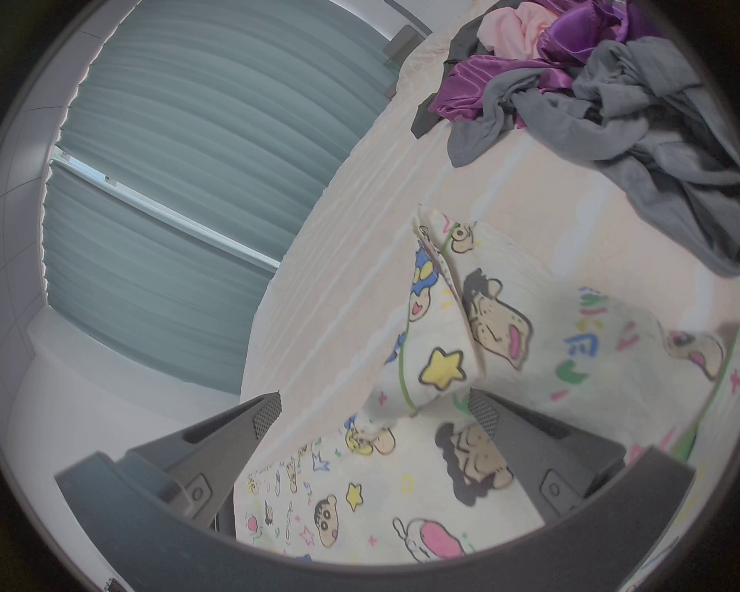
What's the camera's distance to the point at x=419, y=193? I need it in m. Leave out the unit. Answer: 0.204
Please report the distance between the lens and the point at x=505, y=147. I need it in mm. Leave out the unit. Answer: 125
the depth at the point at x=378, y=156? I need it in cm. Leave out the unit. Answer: 39.5
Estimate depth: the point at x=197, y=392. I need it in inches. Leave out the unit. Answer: 57.0
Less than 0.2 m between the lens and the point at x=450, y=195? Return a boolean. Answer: true
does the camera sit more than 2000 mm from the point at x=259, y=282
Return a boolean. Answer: false
